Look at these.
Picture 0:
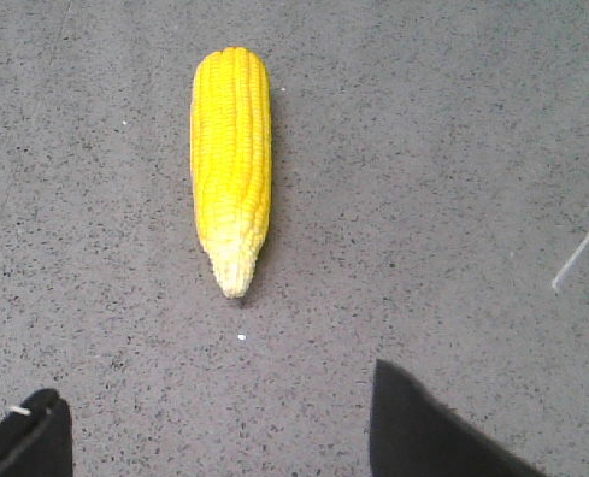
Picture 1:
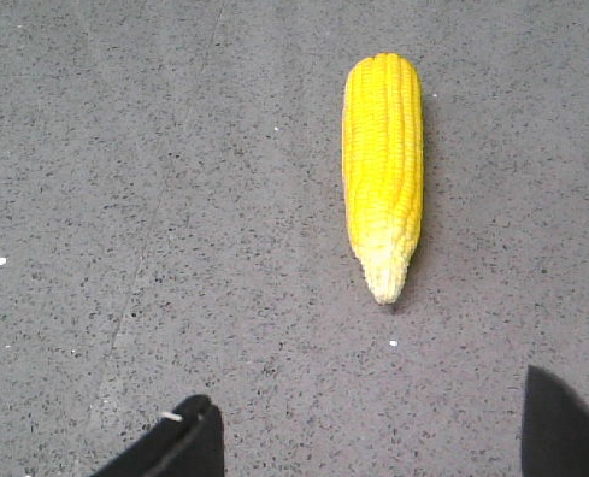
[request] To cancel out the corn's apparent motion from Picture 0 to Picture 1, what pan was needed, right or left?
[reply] Right.
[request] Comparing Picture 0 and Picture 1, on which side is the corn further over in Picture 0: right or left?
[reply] Left.
